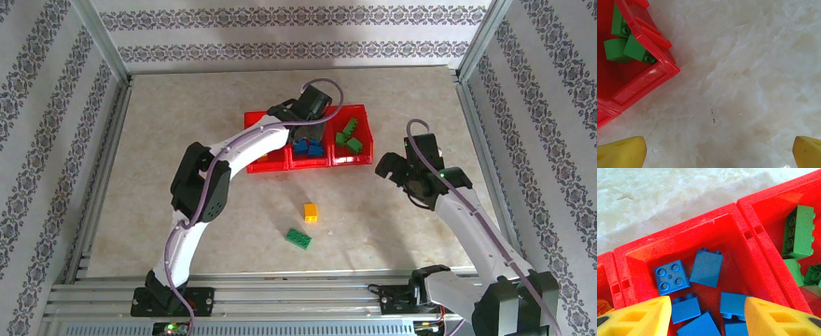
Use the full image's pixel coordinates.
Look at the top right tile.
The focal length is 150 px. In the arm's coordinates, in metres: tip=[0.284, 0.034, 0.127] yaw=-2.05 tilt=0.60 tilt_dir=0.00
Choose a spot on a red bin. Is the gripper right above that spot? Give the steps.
Red bin: at (639, 81)
Where the gripper would land: (745, 118)
Error right in the image: about -0.138 m
Error up in the image: about 0.051 m
Image right, in the arm's axes = (cos(yaw), sin(yaw)) = (cos(-2.05), sin(-2.05)) = (-0.461, -0.887)
Image up, in the arm's axes = (-sin(yaw), cos(yaw)) = (0.887, -0.461)
Move = error right * image right + error up * image up = -0.138 * (-0.461, -0.887) + 0.051 * (0.887, -0.461) = (0.109, 0.099) m
New position = tip + move = (0.284, 0.034) + (0.109, 0.099) = (0.393, 0.133) m
Distance to move = sqrt(0.109^2 + 0.099^2) = 0.147 m
Lined up (within 0.02 m)? 0.147 >= 0.02, so no
